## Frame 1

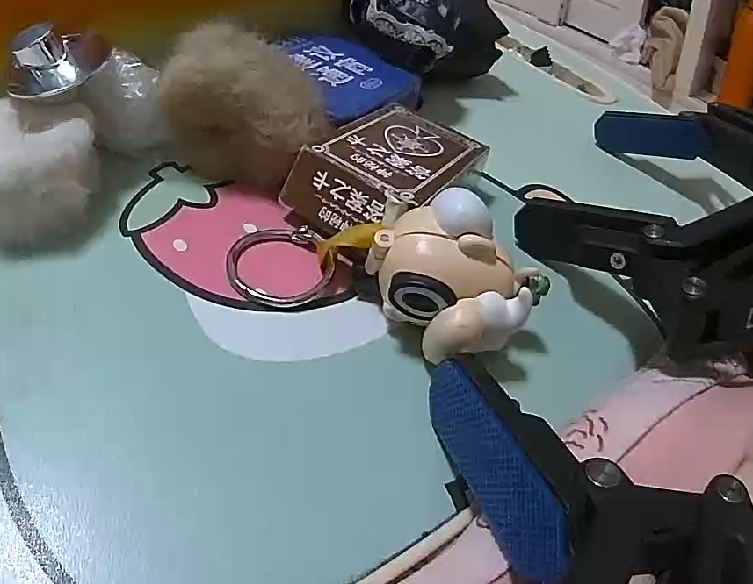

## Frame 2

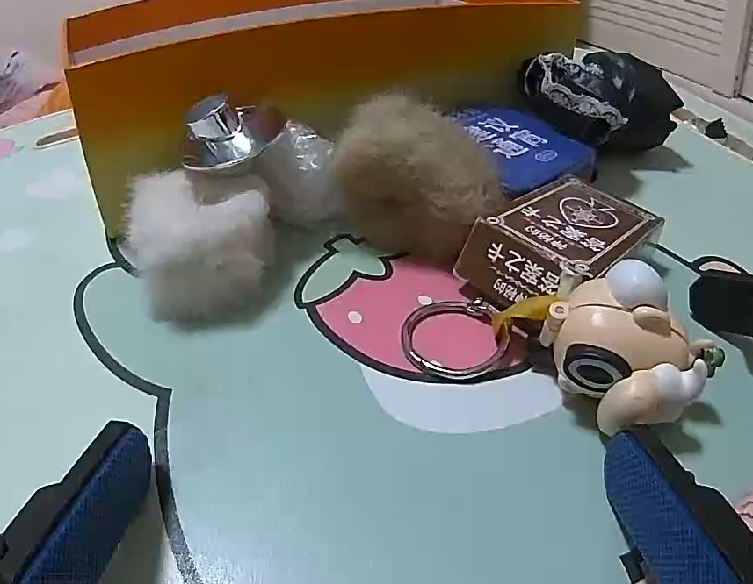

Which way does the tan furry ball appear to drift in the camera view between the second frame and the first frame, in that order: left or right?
left
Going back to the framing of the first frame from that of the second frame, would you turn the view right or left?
right
